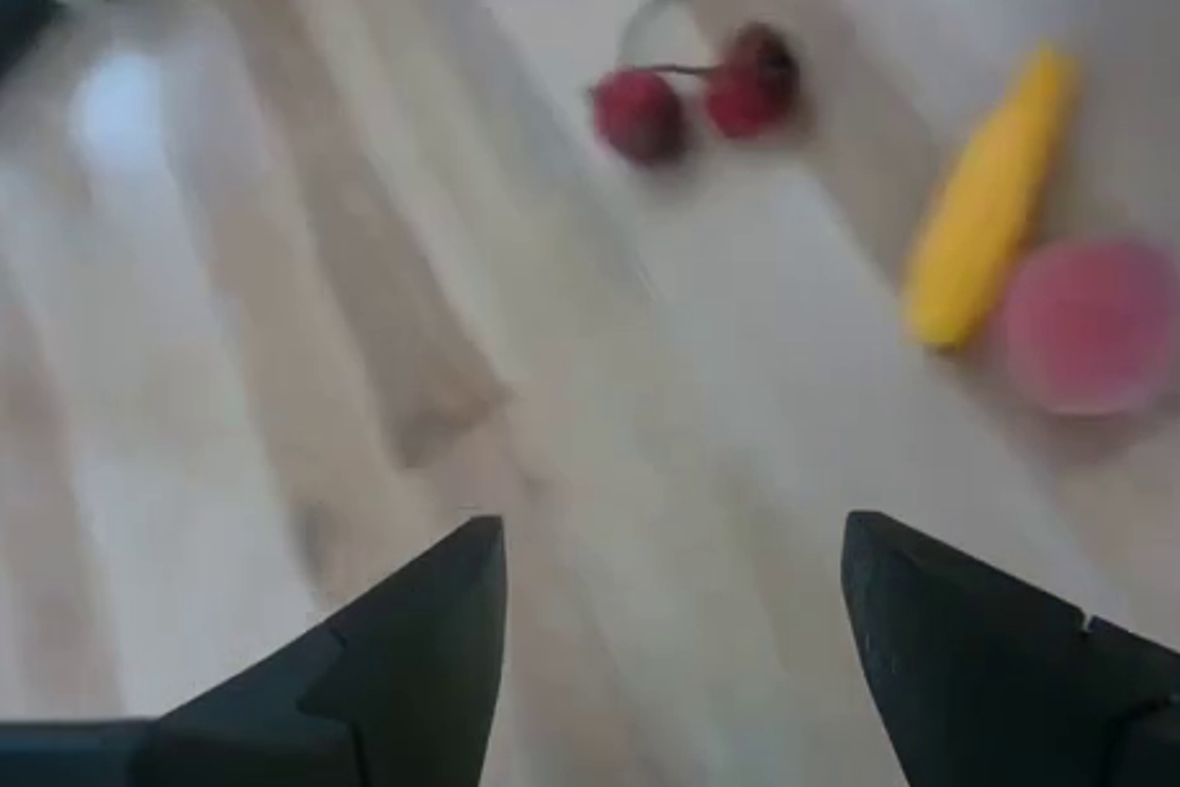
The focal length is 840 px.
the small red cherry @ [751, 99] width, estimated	0.8 inches
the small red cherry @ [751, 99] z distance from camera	7.4 inches
